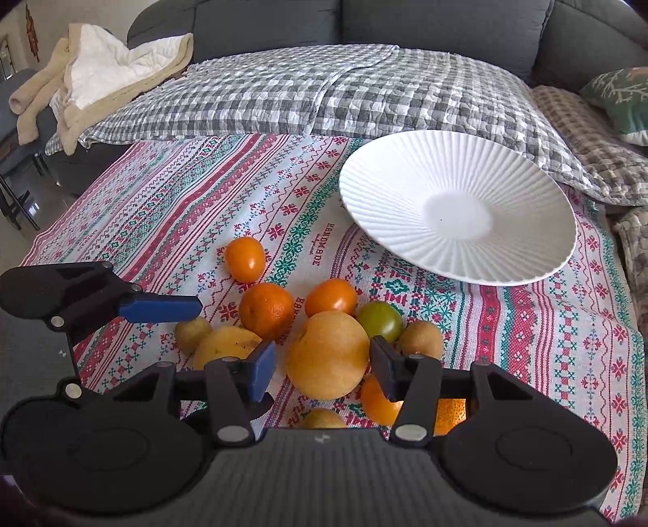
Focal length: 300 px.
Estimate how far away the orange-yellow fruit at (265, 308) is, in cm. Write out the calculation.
Actual size ≈ 3.7 cm
Endpoints: (243, 295), (290, 324)
Apparent size = √((290 - 243)² + (324 - 295)²) = 55 px
Depth = focal length · actual size / apparent size = 300 · 3.7 / 55 = 20.2 cm
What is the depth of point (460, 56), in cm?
53.0
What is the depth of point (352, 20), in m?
0.629
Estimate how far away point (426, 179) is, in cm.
27.6
